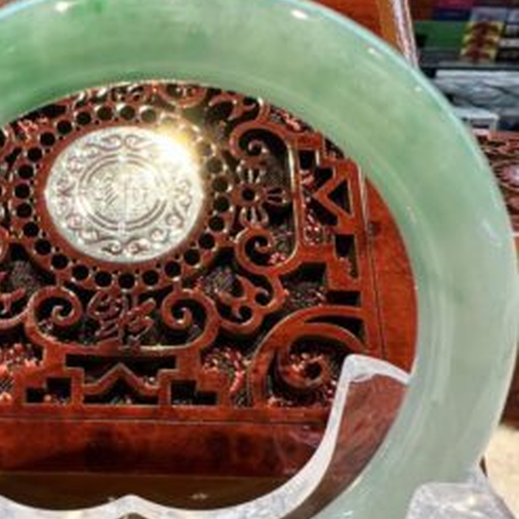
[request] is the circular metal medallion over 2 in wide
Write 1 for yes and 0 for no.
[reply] 0
